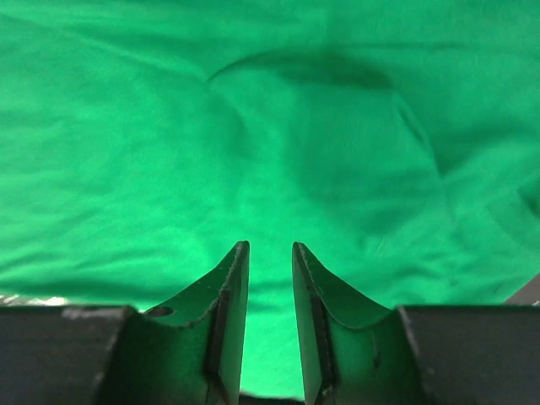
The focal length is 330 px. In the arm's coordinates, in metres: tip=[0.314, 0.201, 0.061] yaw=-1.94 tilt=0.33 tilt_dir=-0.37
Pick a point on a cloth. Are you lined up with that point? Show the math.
Cloth: at (175, 130)
Where the gripper would land: (270, 195)
Offset right in the image: about -0.048 m
Offset up in the image: about 0.039 m
Image right, in the arm's axes = (cos(yaw), sin(yaw)) = (cos(-1.94), sin(-1.94)) = (-0.361, -0.933)
Image up, in the arm's axes = (-sin(yaw), cos(yaw)) = (0.933, -0.361)
Move = offset right * image right + offset up * image up = -0.048 * (-0.361, -0.933) + 0.039 * (0.933, -0.361) = (0.054, 0.031) m
Target = tip + move = (0.314, 0.201) + (0.054, 0.031) = (0.368, 0.232) m
Length of the move = sqrt(0.054^2 + 0.031^2) = 0.062 m
Lined up (within 0.02 m)? 0.062 >= 0.02, so no
